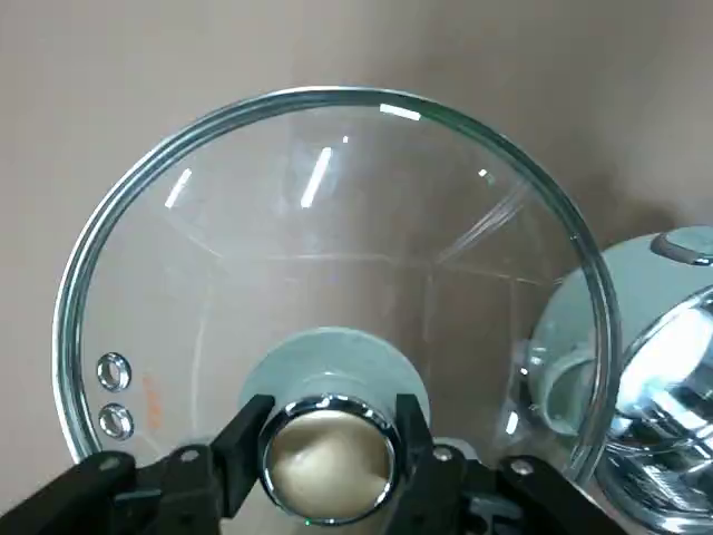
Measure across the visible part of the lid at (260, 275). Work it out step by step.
Real size ≈ 22.0 cm
Opposite edges: (66, 268), (610, 289)
Apparent size = √((610 - 66)² + (289 - 268)²) = 544 px
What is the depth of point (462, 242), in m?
0.327
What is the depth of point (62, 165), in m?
0.385
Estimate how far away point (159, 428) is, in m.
0.209
